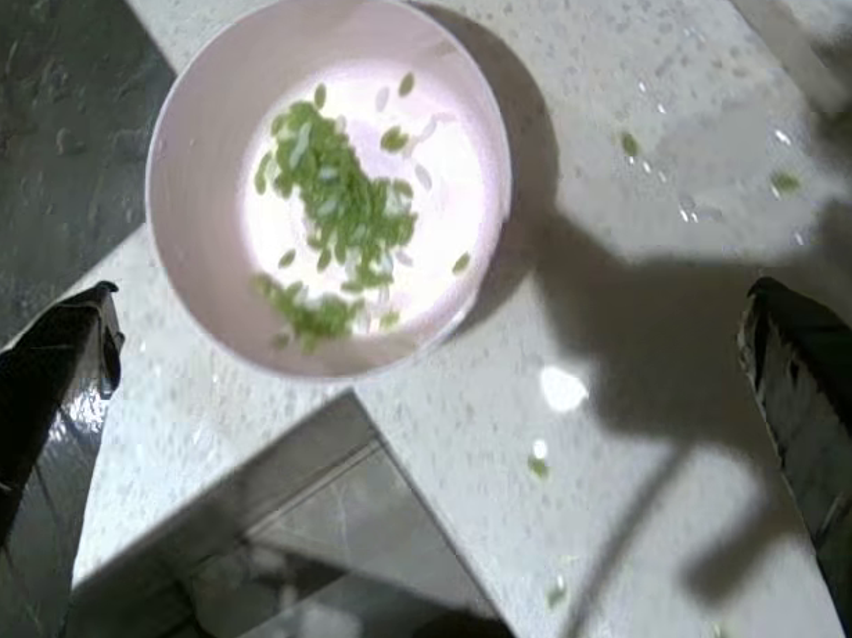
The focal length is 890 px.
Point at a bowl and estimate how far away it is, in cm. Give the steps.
Location: (340, 42)
Endpoints: (146, 186), (510, 186)
Size in pixels = 510 - 146 = 364 px
True size ≈ 11.9 cm
Depth = focal length · true size / size in pixels = 890 · 11.9 / 364 = 29.1 cm
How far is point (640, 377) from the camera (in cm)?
26.6
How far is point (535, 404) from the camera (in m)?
0.278
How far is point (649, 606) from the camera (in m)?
0.271
